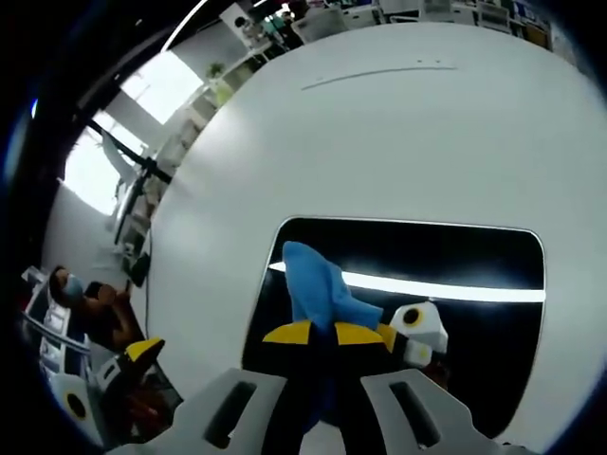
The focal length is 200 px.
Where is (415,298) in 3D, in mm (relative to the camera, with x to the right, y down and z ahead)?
(66, 43, 113)

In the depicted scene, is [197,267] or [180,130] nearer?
[197,267]

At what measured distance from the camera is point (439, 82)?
0.182 meters

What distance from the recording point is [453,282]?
0.104 metres

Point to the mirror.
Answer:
(474, 256)

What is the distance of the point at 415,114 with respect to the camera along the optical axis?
7.02 inches

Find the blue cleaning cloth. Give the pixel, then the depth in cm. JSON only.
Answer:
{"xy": [317, 291], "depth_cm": 11.6}

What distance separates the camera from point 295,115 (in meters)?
0.288

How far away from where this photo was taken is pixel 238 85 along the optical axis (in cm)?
271.0

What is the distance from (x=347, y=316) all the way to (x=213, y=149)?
46.4 cm

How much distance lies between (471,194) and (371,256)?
0.325 feet

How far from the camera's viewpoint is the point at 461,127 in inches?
5.72

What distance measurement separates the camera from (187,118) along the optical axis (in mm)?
3360

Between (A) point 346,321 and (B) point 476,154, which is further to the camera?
(B) point 476,154

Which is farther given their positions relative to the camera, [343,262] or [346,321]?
[343,262]

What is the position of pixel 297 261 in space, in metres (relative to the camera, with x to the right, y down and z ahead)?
(-0.011, 0.019, 0.129)

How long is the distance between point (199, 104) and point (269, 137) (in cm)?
452.7

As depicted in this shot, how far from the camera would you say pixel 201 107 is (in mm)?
3189

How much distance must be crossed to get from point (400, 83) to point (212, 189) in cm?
34.7
